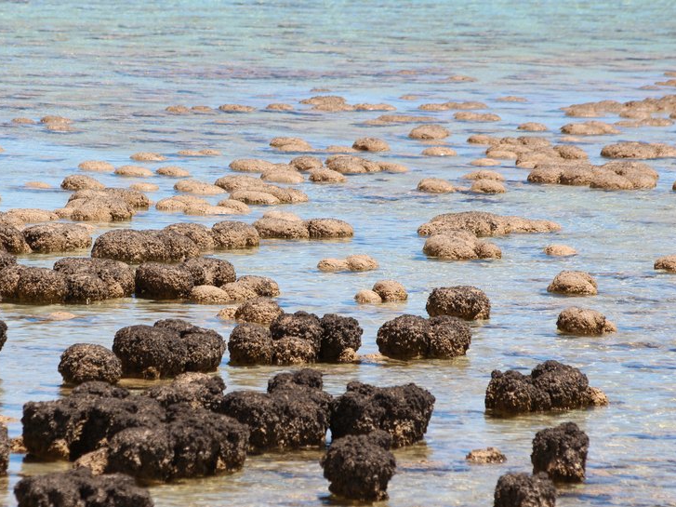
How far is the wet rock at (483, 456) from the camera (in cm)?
1021.1
